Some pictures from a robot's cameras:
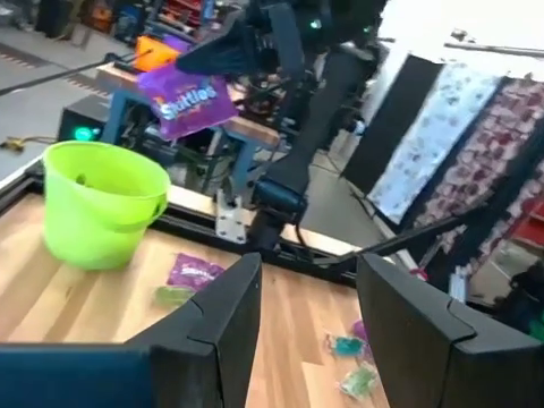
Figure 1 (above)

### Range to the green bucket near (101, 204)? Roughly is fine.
about 0.4 meters

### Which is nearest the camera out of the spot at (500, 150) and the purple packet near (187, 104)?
the purple packet near (187, 104)

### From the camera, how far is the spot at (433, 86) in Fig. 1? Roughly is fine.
about 3.8 meters

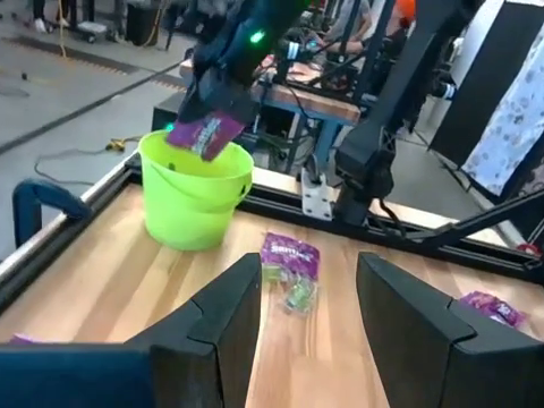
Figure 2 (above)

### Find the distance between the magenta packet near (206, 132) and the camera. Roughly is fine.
about 0.4 meters

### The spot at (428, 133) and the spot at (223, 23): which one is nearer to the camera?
the spot at (223, 23)

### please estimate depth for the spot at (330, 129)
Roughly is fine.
about 1.7 meters

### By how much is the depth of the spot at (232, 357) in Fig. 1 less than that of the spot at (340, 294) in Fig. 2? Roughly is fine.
0.4 meters

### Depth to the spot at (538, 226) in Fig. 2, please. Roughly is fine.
about 2.7 meters

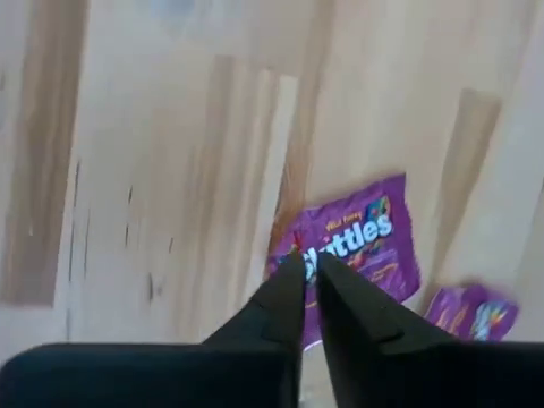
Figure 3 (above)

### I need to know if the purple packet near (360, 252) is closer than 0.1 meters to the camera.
no

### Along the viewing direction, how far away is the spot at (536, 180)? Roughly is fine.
about 0.2 meters

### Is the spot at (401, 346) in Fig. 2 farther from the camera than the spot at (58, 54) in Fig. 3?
no

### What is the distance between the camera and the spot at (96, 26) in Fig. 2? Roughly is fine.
about 5.1 meters

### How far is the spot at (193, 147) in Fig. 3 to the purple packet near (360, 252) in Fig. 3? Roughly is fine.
about 0.1 meters

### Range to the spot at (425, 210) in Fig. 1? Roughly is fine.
about 3.5 meters

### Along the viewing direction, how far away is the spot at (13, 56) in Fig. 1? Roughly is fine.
about 4.0 meters

